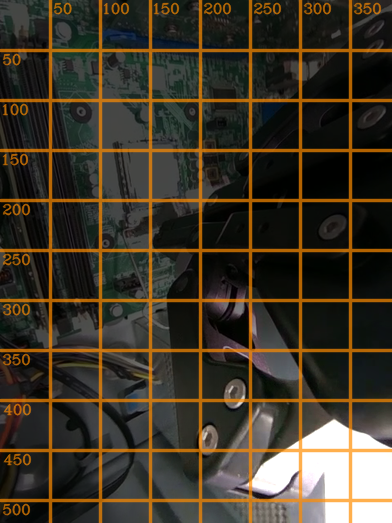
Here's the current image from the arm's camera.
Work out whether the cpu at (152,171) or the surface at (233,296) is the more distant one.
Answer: the cpu at (152,171)
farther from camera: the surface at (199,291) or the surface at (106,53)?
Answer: the surface at (106,53)
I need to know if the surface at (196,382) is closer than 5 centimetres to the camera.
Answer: nope
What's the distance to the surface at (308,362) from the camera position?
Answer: 6.3 centimetres
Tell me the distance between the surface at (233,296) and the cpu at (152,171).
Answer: 11.8 centimetres
